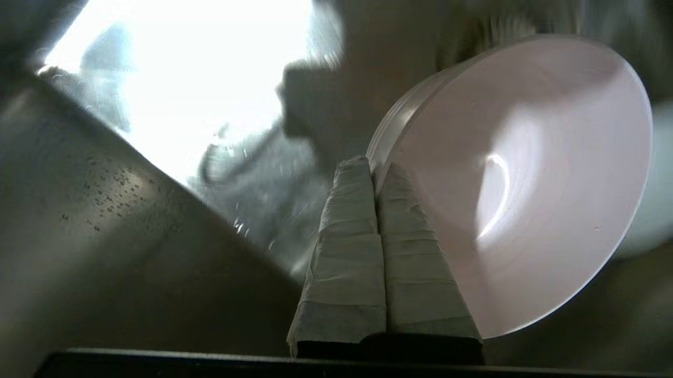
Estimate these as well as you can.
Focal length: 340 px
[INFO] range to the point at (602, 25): 28.5 cm.
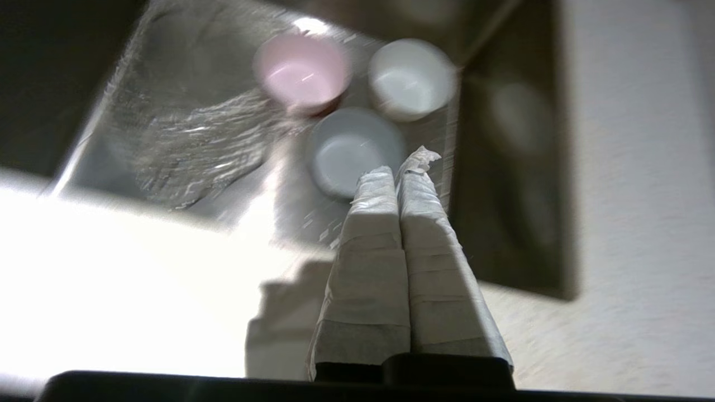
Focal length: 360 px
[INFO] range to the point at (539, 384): 24.9 cm.
